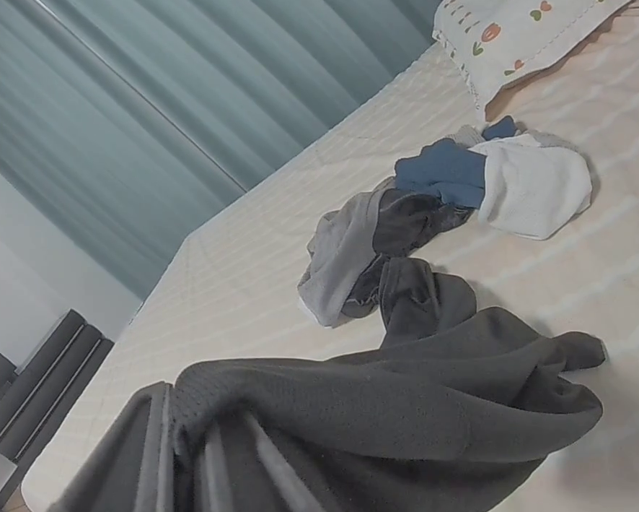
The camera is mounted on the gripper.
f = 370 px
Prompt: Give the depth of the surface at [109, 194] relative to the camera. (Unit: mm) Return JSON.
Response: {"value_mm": 2228}

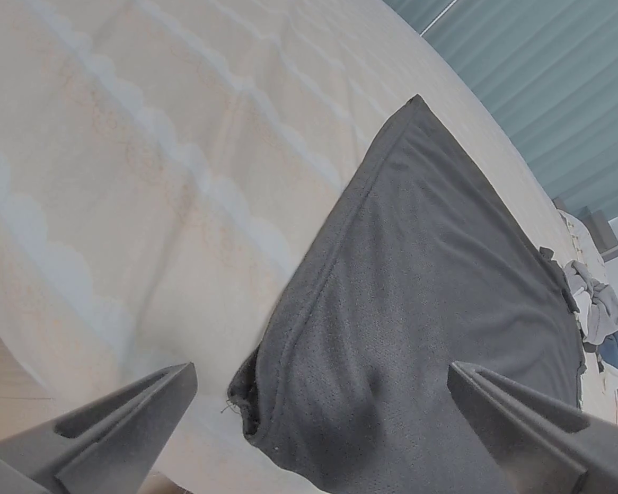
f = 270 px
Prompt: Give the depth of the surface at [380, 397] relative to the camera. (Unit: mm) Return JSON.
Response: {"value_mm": 124}

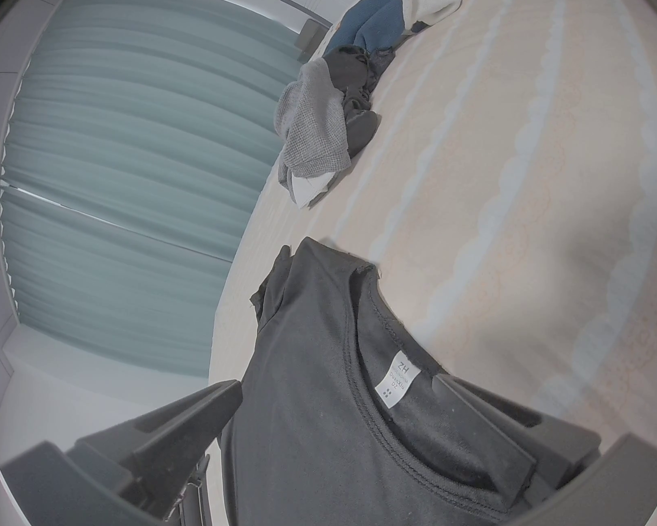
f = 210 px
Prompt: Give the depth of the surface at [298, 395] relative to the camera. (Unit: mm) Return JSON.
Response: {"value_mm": 188}

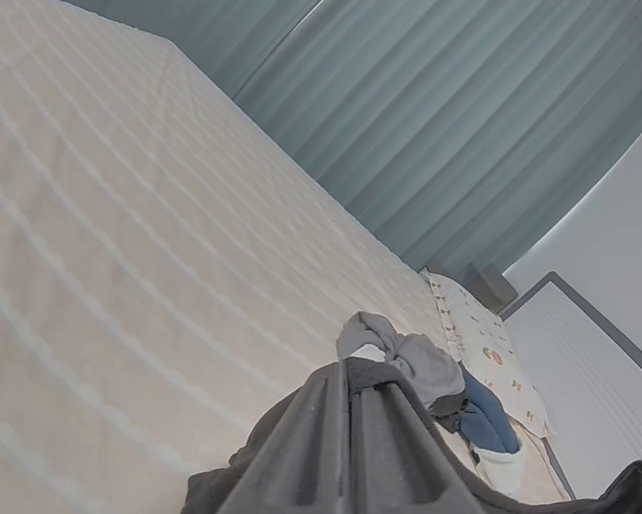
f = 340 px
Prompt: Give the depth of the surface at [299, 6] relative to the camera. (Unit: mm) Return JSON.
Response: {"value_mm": 1336}

